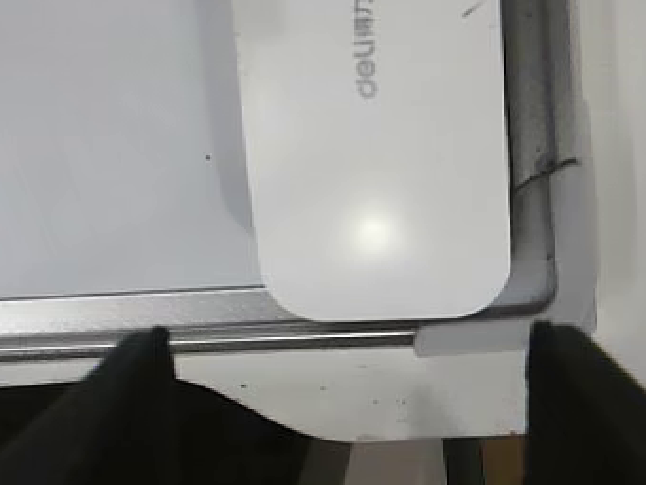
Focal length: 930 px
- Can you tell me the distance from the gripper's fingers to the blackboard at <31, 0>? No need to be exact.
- approx. 0.17 metres
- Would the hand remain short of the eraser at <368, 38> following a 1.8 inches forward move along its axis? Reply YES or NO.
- YES
